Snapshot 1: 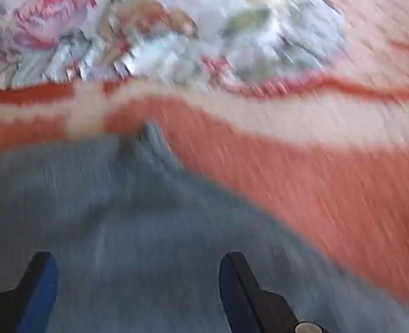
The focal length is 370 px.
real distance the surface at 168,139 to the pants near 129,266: 10.2cm
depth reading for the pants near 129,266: 19.4cm
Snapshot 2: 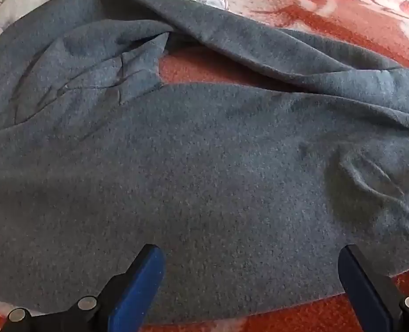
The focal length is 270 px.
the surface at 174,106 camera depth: 25.8cm
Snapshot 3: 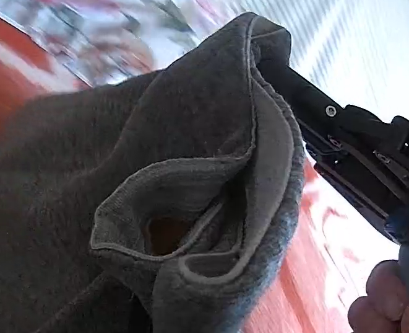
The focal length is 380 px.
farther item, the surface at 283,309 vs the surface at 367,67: The surface at 367,67
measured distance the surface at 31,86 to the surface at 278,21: 40.4cm
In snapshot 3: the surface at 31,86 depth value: 31.1cm
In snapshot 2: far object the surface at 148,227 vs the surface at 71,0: The surface at 71,0
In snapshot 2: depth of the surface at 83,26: 30.1cm
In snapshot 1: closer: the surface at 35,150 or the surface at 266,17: The surface at 35,150
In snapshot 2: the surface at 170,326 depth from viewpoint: 16.6cm
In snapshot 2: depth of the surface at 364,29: 35.7cm
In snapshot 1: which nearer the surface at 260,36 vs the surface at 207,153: The surface at 207,153
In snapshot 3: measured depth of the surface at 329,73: 62.8cm
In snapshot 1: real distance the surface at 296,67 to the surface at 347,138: 7.6cm
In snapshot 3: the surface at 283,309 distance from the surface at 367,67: 43.7cm
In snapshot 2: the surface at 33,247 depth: 18.6cm
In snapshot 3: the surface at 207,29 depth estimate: 46.7cm
